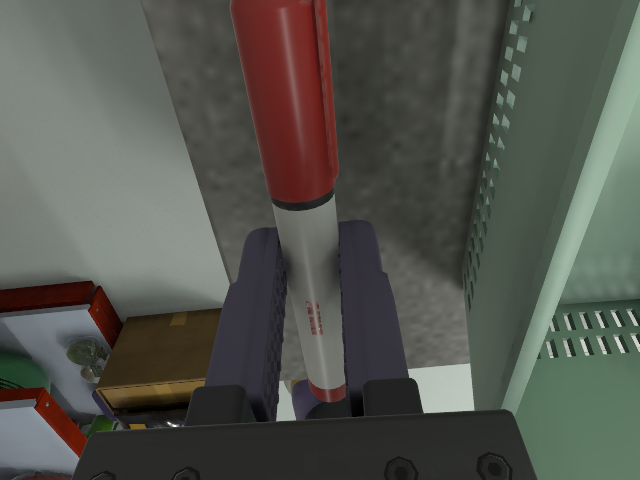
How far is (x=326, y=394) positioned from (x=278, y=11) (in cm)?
12.5

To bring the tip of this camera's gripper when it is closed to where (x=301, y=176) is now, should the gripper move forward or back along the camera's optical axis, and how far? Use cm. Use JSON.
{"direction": "back", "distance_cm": 3.0}

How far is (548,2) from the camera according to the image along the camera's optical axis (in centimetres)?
10.5

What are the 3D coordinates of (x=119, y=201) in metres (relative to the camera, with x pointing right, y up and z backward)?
(-0.562, 0.108, -1.184)

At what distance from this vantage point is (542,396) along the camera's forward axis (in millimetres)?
198

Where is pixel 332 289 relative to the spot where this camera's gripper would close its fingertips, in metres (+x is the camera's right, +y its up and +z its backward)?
(0.006, -0.013, 0.005)

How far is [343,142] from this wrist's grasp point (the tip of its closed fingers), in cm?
6.0

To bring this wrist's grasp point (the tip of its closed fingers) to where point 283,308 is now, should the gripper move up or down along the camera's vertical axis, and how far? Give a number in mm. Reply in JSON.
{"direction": "down", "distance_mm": 18}

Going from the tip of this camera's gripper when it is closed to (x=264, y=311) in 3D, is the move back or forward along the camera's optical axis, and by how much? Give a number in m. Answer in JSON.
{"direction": "back", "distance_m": 0.030}

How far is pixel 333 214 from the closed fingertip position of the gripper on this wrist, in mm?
20

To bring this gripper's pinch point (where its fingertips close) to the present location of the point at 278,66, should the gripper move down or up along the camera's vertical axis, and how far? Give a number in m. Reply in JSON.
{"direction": "up", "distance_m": 0.036}

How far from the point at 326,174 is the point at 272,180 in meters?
0.01

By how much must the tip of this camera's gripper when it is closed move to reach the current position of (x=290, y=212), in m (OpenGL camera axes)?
(-0.005, 0.008, 0.023)

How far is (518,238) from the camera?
4.75 inches

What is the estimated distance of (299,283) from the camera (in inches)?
4.84

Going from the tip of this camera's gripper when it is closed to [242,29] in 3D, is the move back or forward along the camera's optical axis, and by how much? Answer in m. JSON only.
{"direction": "back", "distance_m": 0.047}

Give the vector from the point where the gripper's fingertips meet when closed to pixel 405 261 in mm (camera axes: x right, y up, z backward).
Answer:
(45, -9, -81)

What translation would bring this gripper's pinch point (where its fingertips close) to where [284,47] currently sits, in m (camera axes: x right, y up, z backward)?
(-0.005, 0.039, 0.048)

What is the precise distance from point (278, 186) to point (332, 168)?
14 mm

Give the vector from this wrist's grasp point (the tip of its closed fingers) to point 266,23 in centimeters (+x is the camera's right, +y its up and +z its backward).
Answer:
(-0.8, 4.2, 5.0)
